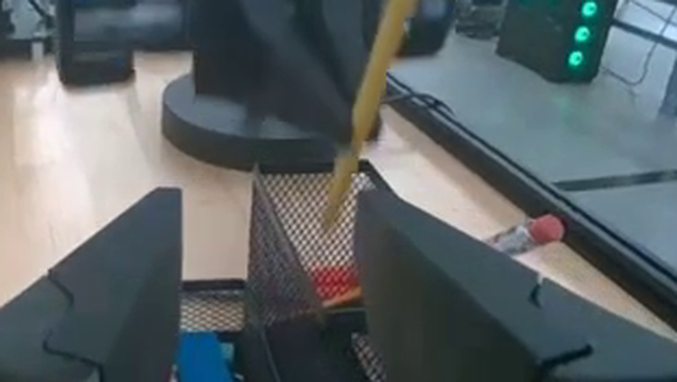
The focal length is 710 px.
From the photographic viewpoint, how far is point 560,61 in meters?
3.13

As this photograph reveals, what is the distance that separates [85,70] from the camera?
0.908 feet

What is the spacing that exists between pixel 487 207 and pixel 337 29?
268mm

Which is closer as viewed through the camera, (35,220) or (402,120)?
(35,220)

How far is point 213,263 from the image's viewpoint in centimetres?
40.8

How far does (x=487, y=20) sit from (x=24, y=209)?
3424 mm

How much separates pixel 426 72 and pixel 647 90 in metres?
0.91

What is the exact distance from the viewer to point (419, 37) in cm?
35.3

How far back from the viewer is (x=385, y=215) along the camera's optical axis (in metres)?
0.11

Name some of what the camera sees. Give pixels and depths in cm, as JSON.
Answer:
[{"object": "blue eraser", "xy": [202, 370], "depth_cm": 30.9}]

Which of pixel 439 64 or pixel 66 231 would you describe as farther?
pixel 439 64

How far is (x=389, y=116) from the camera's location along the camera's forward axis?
627mm

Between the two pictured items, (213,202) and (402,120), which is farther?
(402,120)

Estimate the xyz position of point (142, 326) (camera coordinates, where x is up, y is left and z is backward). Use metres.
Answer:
(-0.014, 0.020, -0.070)

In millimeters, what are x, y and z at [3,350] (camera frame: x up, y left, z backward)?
(-13, 27, -56)

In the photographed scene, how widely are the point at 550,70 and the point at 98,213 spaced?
2994 mm

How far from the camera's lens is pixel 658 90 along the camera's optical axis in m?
3.20

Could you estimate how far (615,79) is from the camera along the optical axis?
3333mm
